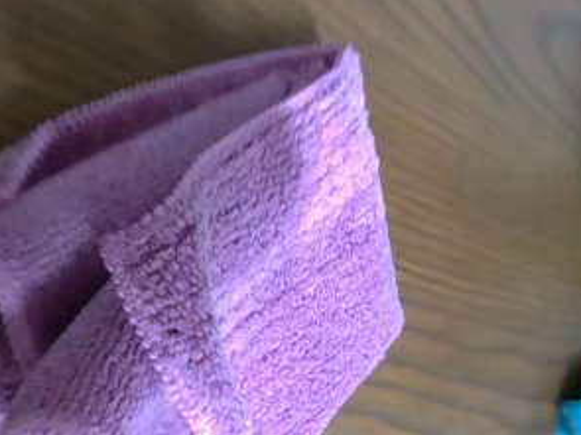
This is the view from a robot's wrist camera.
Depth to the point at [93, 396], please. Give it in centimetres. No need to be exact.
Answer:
12 centimetres
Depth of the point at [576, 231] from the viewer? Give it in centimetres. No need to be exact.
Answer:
47 centimetres
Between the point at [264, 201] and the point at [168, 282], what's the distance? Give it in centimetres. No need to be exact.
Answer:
4 centimetres
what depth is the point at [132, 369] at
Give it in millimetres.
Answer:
126 millimetres
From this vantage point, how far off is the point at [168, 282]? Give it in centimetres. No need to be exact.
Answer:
13 centimetres
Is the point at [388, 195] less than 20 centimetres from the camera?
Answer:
no
